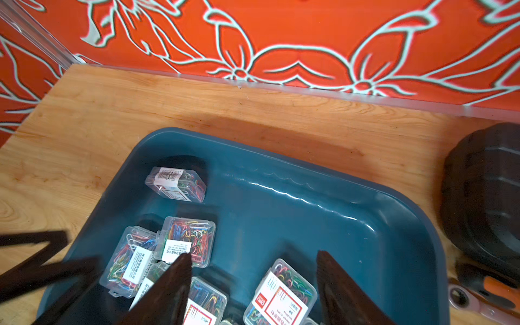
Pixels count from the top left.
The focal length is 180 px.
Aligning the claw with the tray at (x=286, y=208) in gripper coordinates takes 4cm right and 8cm down.
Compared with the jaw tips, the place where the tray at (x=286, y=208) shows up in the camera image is higher.
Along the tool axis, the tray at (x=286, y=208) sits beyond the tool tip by 13cm.
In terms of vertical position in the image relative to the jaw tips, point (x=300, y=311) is further down.
